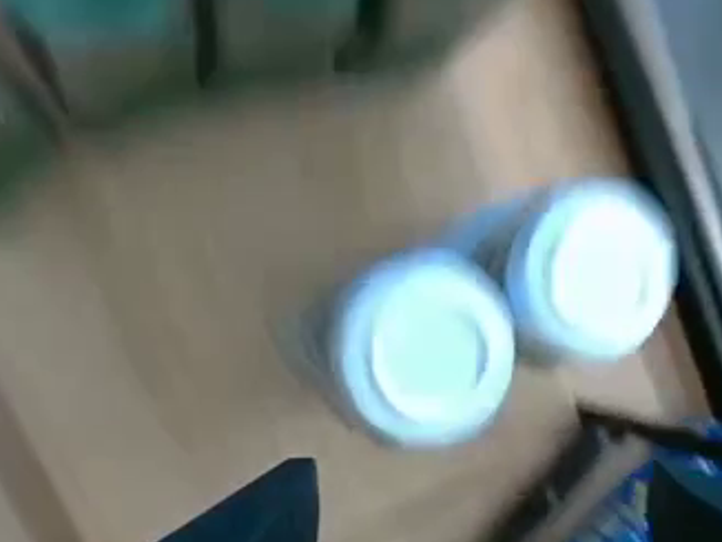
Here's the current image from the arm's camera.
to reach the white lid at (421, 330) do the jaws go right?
no
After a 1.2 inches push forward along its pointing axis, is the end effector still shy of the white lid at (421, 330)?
yes
